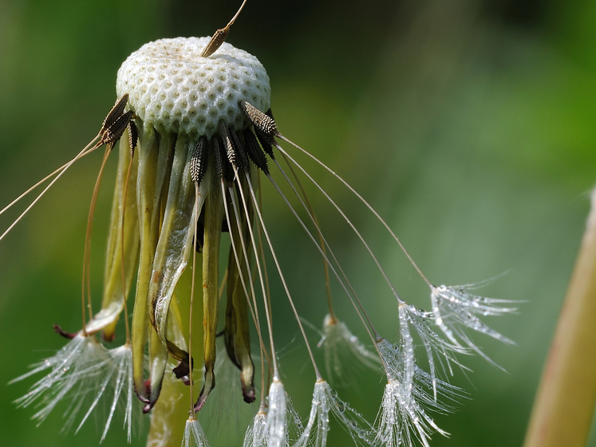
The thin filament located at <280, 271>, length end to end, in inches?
~0.5 inches
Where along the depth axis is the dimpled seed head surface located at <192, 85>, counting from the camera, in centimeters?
~4.3 centimeters
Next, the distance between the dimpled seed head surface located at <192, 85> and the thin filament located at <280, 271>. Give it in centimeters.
~1.1 centimeters
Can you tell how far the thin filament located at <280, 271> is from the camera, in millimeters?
~42 millimeters
